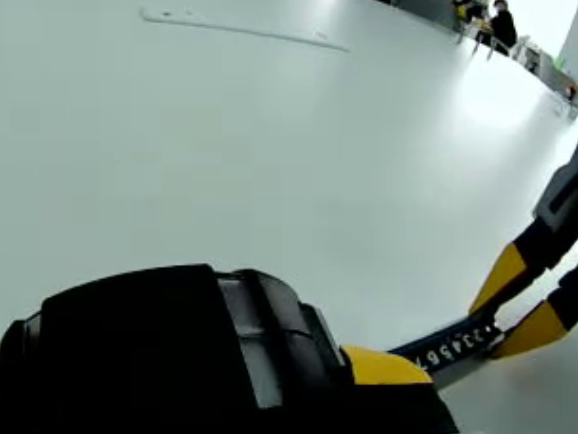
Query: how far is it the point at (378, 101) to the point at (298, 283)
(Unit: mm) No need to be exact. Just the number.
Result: 297
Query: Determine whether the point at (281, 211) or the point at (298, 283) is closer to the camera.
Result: point at (298, 283)
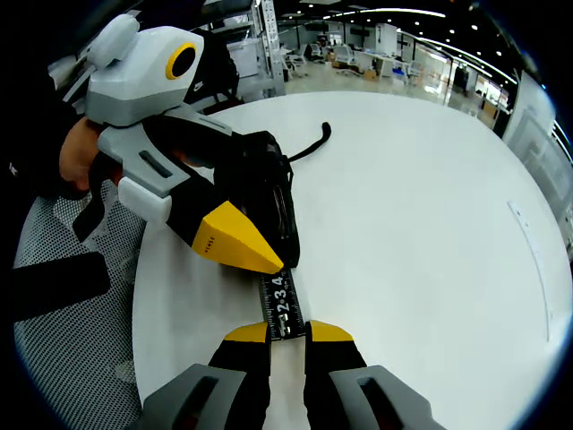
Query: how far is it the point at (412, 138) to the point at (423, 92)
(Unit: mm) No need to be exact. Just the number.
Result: 4143
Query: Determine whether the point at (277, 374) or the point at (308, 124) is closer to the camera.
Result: point at (277, 374)
